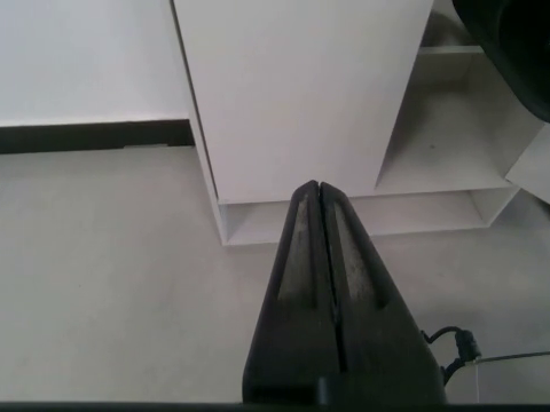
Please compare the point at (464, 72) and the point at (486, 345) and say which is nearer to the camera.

The point at (486, 345) is closer.

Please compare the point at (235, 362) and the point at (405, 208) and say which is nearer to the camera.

The point at (235, 362) is closer.

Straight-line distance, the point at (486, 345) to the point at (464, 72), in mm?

403 millimeters

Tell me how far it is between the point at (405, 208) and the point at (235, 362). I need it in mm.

~318 millimeters

